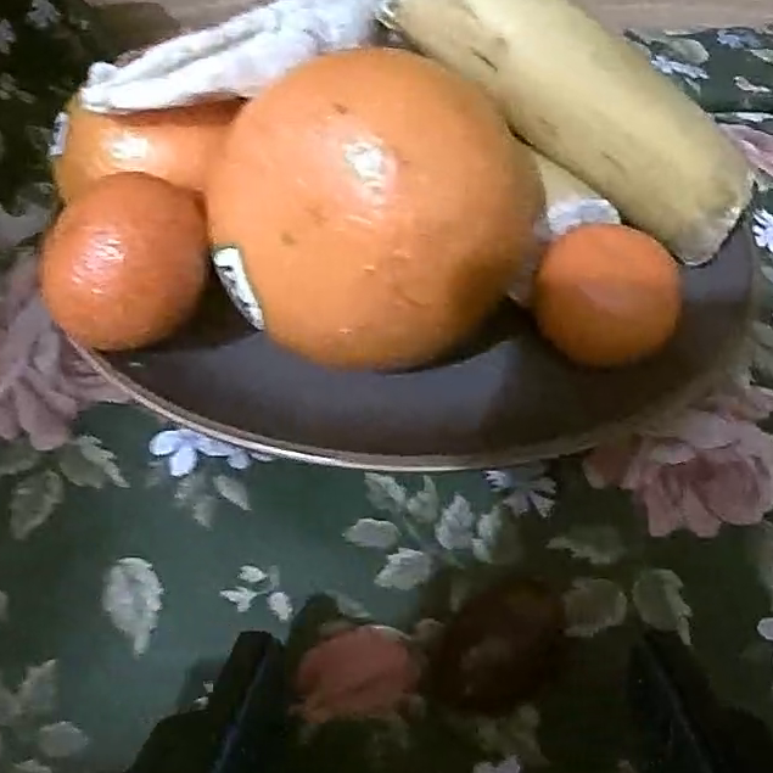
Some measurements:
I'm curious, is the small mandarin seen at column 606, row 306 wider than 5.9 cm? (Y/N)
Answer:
N
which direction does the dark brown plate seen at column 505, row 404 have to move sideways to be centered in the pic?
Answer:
left
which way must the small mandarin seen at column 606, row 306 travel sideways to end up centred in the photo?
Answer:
left
